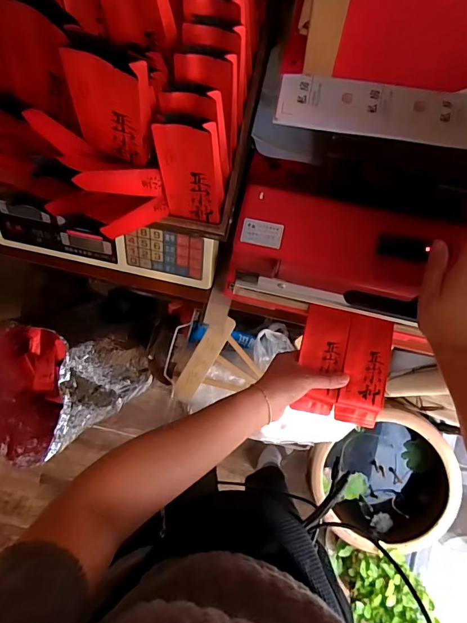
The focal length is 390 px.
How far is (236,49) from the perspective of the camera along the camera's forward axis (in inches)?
13.34

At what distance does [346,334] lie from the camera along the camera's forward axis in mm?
497

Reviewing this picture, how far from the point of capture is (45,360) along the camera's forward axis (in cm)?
110.6

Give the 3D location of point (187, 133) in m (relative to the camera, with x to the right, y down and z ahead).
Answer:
(-0.039, -0.151, 0.335)

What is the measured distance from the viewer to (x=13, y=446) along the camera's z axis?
95.1 cm

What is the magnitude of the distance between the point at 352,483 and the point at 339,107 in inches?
37.10

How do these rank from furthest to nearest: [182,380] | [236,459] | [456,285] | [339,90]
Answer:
1. [236,459]
2. [182,380]
3. [339,90]
4. [456,285]

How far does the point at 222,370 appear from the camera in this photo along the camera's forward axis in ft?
2.342

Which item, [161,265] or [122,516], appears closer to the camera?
[122,516]

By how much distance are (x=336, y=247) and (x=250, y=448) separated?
37.78 inches

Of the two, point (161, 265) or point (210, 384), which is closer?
point (161, 265)

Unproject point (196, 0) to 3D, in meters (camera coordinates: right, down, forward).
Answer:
(-0.032, -0.269, 0.342)

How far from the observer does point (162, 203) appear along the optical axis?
0.406 m

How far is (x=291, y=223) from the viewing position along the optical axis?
48.9 centimetres

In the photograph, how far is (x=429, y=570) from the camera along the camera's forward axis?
1.084 m

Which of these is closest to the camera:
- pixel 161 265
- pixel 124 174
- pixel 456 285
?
pixel 124 174

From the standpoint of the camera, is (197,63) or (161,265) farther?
(161,265)

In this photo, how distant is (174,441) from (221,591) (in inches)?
5.28

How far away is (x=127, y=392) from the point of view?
1.117 m

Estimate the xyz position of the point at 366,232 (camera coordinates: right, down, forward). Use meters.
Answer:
(0.164, -0.097, 0.486)

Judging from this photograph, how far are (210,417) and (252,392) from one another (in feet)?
0.186

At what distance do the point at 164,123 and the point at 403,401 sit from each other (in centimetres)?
94.6
